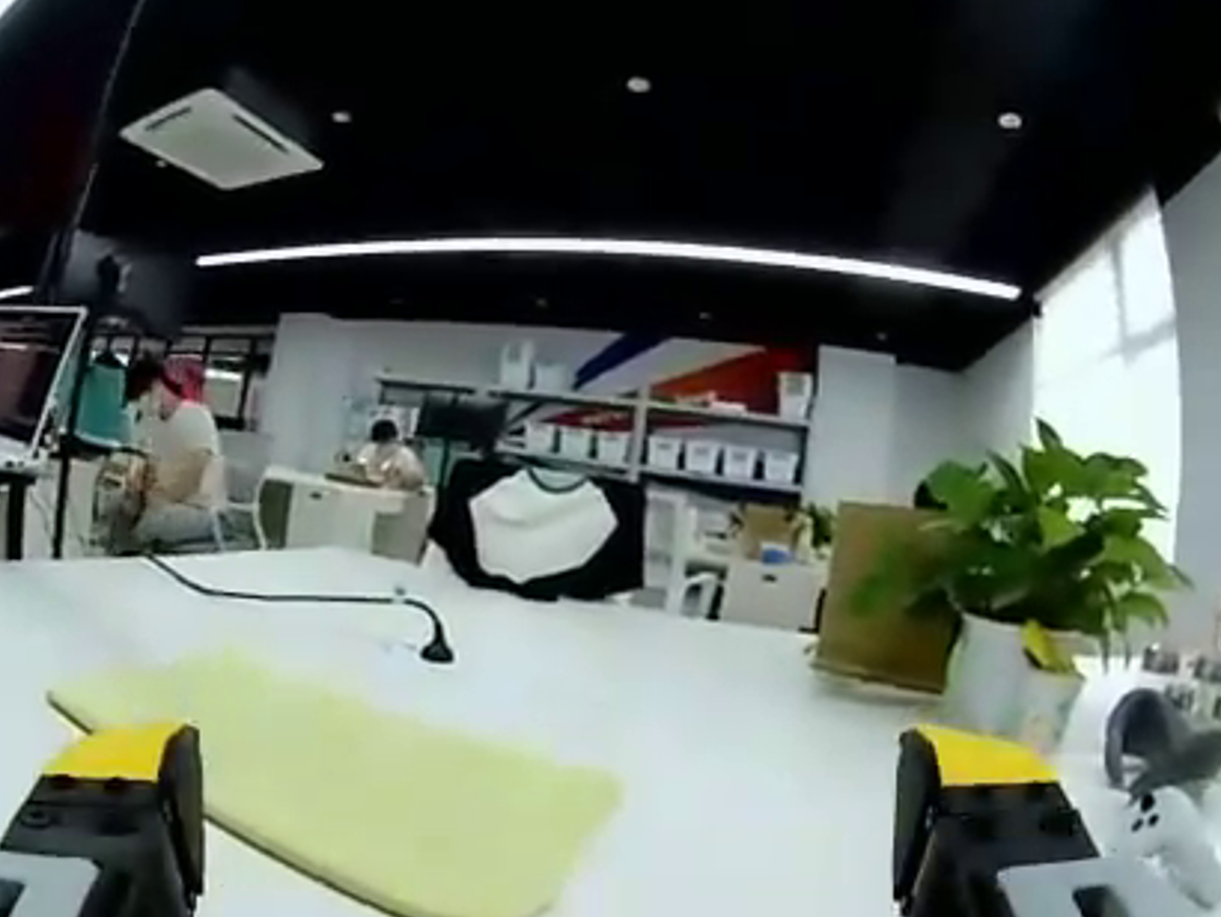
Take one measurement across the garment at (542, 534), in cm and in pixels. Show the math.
Real size ~ 45.4 cm
Edges: (435, 517), (641, 550)
Apparent size = sqrt((641 - 435)**2 + (550 - 517)**2) = 209 px
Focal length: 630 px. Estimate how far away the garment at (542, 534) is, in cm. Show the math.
Depth = focal length * real size / apparent size = 630 * 45.4 / 209 = 136.9 cm
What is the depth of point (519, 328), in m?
5.744
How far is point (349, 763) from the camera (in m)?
0.371
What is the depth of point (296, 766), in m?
0.347
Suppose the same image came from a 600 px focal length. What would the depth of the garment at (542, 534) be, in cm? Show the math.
Depth = focal length * real size / apparent size = 600 * 45.4 / 209 = 130.3 cm
